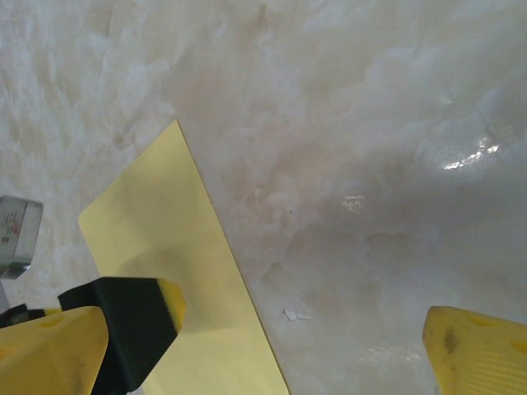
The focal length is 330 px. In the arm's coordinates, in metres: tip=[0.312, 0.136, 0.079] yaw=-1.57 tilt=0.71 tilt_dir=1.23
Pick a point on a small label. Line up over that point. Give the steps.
Small label: pixel (15, 232)
Where the gripper would land: (362, 251)
Gap right in the image: about -0.174 m
Gap up in the image: about -0.004 m
Image right, in the arm's axes = (cos(yaw), sin(yaw)) = (cos(-1.57), sin(-1.57)) = (0.001, -1.000)
Image up, in the arm's axes = (-sin(yaw), cos(yaw)) = (1.000, 0.001)
Move = gap right * image right + gap up * image up = -0.174 * (0.001, -1.000) + (-0.004) * (1.000, 0.001) = (-0.004, 0.174) m
New position = tip + move = (0.312, 0.136) + (-0.004, 0.174) = (0.308, 0.310) m
Length of the move = sqrt((-0.004)^2 + 0.174^2) = 0.174 m
Lined up already (within 0.02 m)? 0.174 >= 0.02, so no
